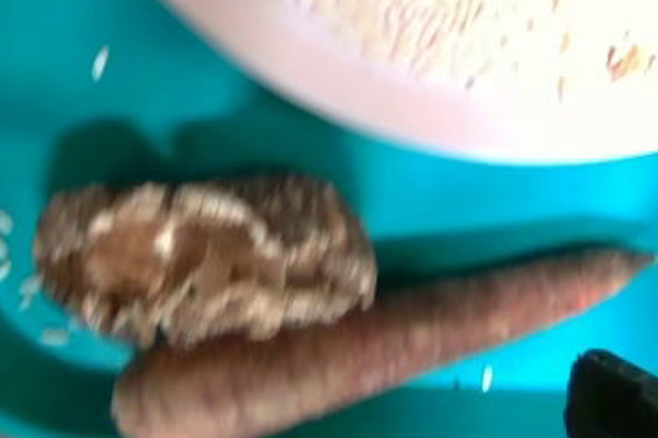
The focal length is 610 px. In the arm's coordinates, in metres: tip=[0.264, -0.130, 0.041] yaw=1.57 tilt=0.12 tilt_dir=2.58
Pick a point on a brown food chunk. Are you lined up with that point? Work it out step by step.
Brown food chunk: pixel (198, 260)
Spot straight below the gripper: (268, 293)
Error right in the picture ≈ -0.013 m
Error up in the picture ≈ 0.004 m
Picture right, in the arm's axes = (cos(yaw), sin(yaw)) = (cos(1.57), sin(1.57)) = (0.001, 1.000)
Picture up, in the arm's axes = (-sin(yaw), cos(yaw)) = (-1.000, 0.001)
Move = error right × picture right + error up × picture up = -0.013 × (0.001, 1.000) + 0.004 × (-1.000, 0.001) = (-0.004, -0.013) m
New position = tip + move = (0.264, -0.130) + (-0.004, -0.013) = (0.260, -0.143) m
Length of the move = √((-0.004)² + (-0.013)²) = 0.014 m
Lined up (within 0.02 m)? 0.014 < 0.02, so yes
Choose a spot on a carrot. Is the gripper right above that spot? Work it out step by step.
Carrot: pixel (215, 394)
Spot straight below the gripper: (268, 293)
Error right in the picture ≈ -0.011 m
Error up in the picture ≈ -0.025 m
Picture right, in the arm's axes = (cos(yaw), sin(yaw)) = (cos(1.57), sin(1.57)) = (0.001, 1.000)
Picture up, in the arm's axes = (-sin(yaw), cos(yaw)) = (-1.000, 0.001)
Move = error right × picture right + error up × picture up = -0.011 × (0.001, 1.000) + (-0.025) × (-1.000, 0.001) = (0.025, -0.011) m
New position = tip + move = (0.264, -0.130) + (0.025, -0.011) = (0.289, -0.141) m
Length of the move = √(0.025² + (-0.011)²) = 0.027 m
Lined up (within 0.02 m)? 0.027 ≥ 0.02, so no
